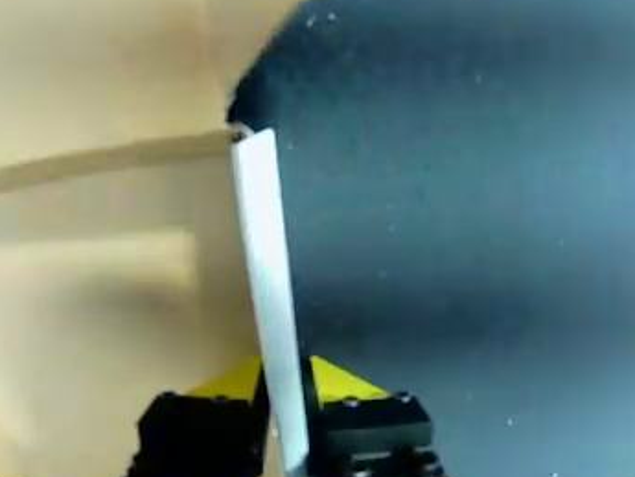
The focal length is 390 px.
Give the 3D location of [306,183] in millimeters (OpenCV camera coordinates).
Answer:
(-3, -14, 96)

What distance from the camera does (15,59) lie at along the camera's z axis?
73 mm

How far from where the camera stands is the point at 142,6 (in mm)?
75

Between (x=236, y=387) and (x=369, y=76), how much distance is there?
0.267ft

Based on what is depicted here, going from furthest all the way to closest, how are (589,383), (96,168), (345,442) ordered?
(589,383), (96,168), (345,442)

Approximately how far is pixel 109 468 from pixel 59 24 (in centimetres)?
14.5

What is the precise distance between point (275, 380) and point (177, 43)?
78 millimetres

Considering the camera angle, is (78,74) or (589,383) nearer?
(78,74)

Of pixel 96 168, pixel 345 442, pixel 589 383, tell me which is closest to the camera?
pixel 345 442

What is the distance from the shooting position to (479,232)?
0.10 metres

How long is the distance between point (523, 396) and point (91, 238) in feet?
0.50

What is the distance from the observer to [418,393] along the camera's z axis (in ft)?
0.37

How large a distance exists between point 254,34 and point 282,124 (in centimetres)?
2.5

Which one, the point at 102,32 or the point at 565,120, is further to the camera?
the point at 565,120

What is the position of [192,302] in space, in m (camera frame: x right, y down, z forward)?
(-0.033, 0.018, 0.099)

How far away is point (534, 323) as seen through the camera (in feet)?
0.37

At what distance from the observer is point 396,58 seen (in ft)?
0.29

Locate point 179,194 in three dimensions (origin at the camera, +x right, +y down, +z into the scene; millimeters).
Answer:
(-35, -11, 93)

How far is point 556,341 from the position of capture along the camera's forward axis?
115 mm

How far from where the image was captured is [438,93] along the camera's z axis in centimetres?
9.2

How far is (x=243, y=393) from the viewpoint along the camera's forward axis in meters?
0.08

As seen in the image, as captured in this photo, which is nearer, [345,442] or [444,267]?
[345,442]
